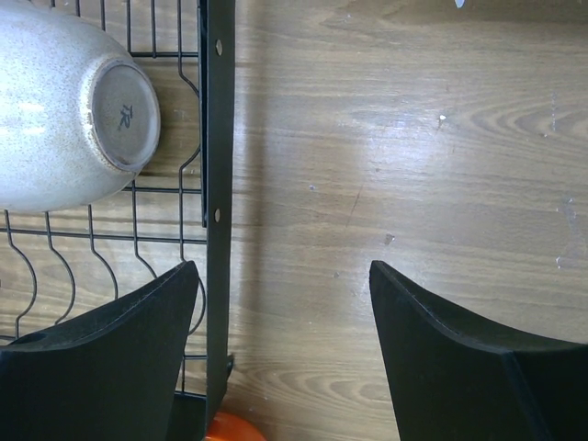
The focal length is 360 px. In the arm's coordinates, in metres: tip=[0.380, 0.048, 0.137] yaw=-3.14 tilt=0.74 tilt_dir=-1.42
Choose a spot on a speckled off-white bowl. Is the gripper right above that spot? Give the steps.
Speckled off-white bowl: pixel (80, 121)
Where the gripper would land: (310, 226)
Gap right in the image ≈ -0.099 m
Gap up in the image ≈ 0.065 m
Image right, in the arm's axes = (cos(yaw), sin(yaw)) = (cos(-3.14), sin(-3.14)) = (-1.000, -0.002)
Image up, in the arm's axes = (-sin(yaw), cos(yaw)) = (0.002, -1.000)
Move = gap right * image right + gap up * image up = -0.099 * (-1.000, -0.002) + 0.065 * (0.002, -1.000) = (0.099, -0.065) m
Target = tip + move = (0.380, 0.048) + (0.099, -0.065) = (0.479, -0.017) m
Distance to move = sqrt(0.099^2 + (-0.065)^2) = 0.118 m
Lined up (within 0.02 m)? 0.118 >= 0.02, so no
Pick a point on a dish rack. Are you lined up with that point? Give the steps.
Dish rack: pixel (207, 18)
Where the gripper would land: (310, 226)
Gap right in the image ≈ -0.046 m
Gap up in the image ≈ 0.119 m
Image right, in the arm's axes = (cos(yaw), sin(yaw)) = (cos(-3.14), sin(-3.14)) = (-1.000, -0.002)
Image up, in the arm's axes = (-sin(yaw), cos(yaw)) = (0.002, -1.000)
Move = gap right * image right + gap up * image up = -0.046 * (-1.000, -0.002) + 0.119 * (0.002, -1.000) = (0.046, -0.119) m
Target = tip + move = (0.380, 0.048) + (0.046, -0.119) = (0.426, -0.071) m
Distance to move = sqrt(0.046^2 + (-0.119)^2) = 0.128 m
Lined up (within 0.02 m)? 0.128 >= 0.02, so no
